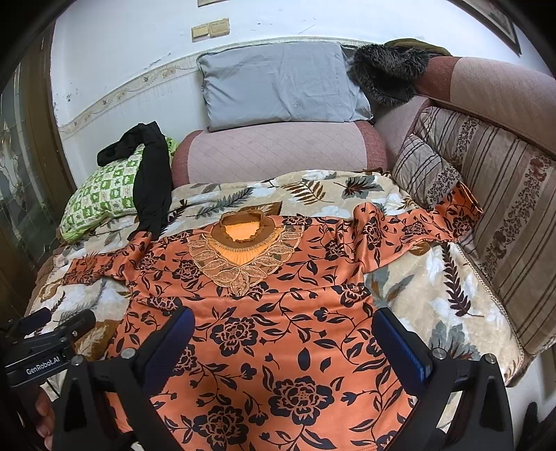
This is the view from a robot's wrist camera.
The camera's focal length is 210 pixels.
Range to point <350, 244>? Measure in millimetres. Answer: roughly 422 millimetres
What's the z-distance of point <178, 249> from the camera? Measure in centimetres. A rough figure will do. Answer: roughly 47 centimetres
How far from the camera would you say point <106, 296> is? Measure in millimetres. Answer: roughly 340 millimetres
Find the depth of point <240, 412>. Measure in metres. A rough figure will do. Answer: roughly 0.20 metres
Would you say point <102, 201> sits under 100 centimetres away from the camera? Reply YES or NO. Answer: YES
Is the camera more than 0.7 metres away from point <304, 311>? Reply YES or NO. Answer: NO
